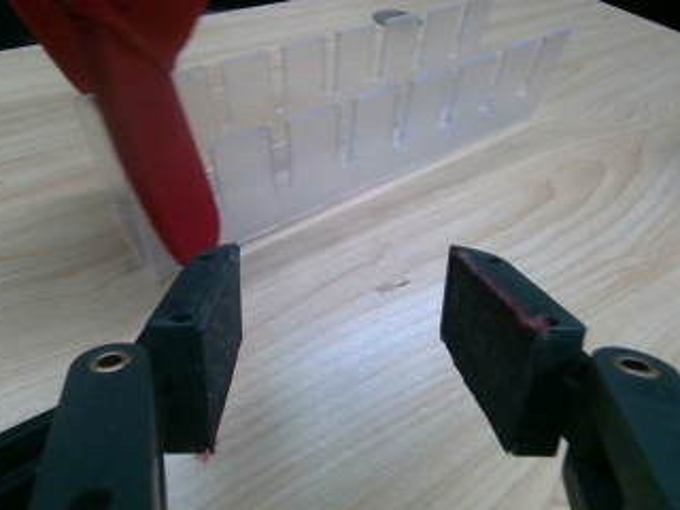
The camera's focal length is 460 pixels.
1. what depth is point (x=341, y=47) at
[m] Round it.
0.28 m
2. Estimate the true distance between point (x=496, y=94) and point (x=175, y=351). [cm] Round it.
29 cm
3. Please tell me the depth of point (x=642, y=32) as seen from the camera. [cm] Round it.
48 cm
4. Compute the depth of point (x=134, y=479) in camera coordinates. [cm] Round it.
5 cm
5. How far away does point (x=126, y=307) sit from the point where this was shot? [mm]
208 mm
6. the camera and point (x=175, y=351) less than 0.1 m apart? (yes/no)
yes
